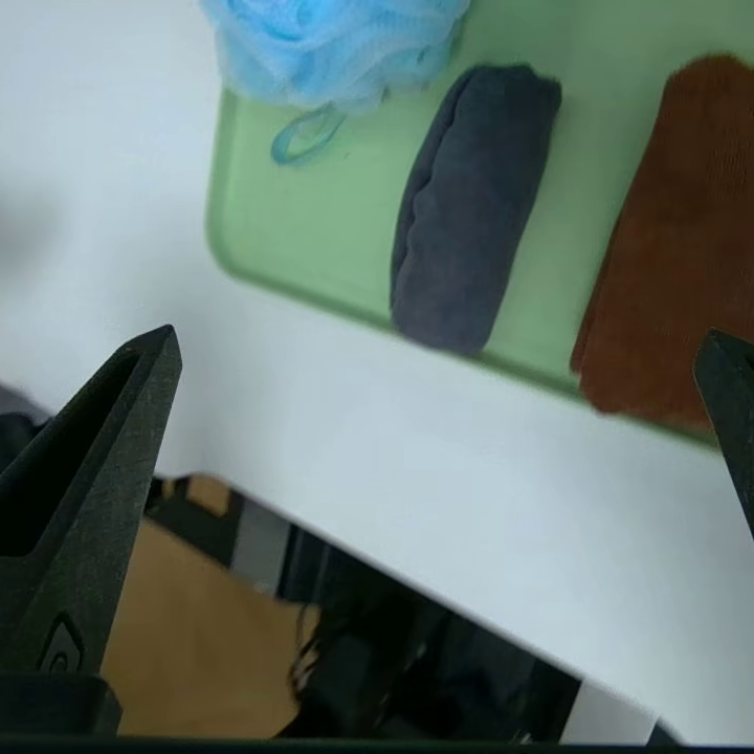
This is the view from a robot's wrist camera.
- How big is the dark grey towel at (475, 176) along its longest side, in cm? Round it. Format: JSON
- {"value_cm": 13}
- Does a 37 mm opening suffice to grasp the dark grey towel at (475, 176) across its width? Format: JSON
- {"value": false}
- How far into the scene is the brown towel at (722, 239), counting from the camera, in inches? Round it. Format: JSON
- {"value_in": 10}
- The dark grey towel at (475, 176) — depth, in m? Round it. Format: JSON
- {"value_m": 0.29}
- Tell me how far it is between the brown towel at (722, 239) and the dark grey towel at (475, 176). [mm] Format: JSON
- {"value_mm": 101}
